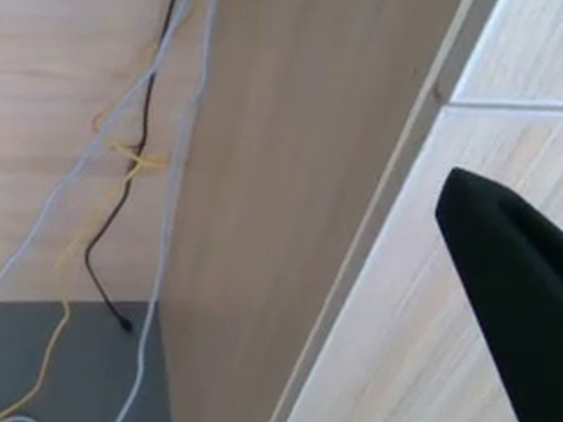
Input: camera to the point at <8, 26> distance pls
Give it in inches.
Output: 35.5 inches.
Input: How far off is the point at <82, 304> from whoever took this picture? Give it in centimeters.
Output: 125.9 centimeters.
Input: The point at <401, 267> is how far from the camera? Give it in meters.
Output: 0.555 meters.
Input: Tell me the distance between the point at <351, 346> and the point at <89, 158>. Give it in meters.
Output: 0.569 meters.
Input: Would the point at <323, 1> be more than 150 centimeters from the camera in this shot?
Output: No.
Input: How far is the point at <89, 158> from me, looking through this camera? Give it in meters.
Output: 1.062 meters.
